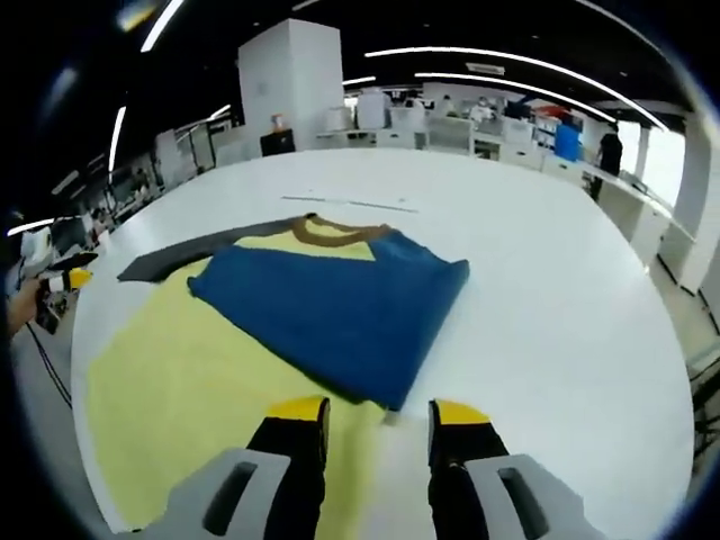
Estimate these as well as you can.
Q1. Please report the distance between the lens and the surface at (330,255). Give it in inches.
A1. That's 10.0 inches.

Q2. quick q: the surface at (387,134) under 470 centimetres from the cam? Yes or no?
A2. yes

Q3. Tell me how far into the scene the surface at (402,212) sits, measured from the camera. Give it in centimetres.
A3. Roughly 34.1 centimetres.

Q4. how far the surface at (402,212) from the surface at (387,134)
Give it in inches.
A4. About 84.4 inches, straight-line.

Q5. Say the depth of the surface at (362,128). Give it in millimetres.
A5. It's 2064 millimetres away.

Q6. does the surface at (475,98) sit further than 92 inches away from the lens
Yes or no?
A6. yes

